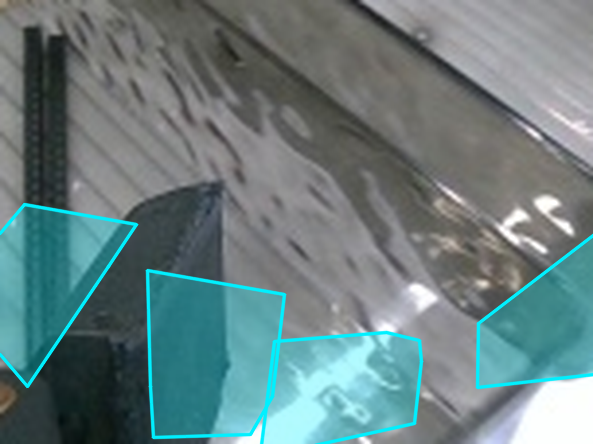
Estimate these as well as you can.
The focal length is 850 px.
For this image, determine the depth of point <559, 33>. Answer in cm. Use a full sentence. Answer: Measured from the camera, point <559, 33> is 32.2 centimeters away.
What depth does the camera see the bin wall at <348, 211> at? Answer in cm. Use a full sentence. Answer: The distance between the camera and the bin wall at <348, 211> comes out to 21.2 centimeters.
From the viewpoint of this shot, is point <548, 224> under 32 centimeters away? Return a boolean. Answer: true
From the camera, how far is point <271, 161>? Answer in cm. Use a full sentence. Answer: The depth of point <271, 161> is 23.1 centimeters.
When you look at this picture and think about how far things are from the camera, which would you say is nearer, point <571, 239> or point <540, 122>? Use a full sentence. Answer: Of point <571, 239> and point <540, 122>, the camera is closer to point <571, 239>.
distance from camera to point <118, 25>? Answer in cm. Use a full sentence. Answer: Relative to the camera, point <118, 25> sits at a depth of 26.1 centimeters.
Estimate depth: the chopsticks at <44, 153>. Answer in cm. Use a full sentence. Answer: From the viewpoint of this photo, the chopsticks at <44, 153> are 27.6 centimeters away.
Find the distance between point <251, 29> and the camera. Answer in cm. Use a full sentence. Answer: Point <251, 29> appears at a camera distance of 25.7 centimeters.
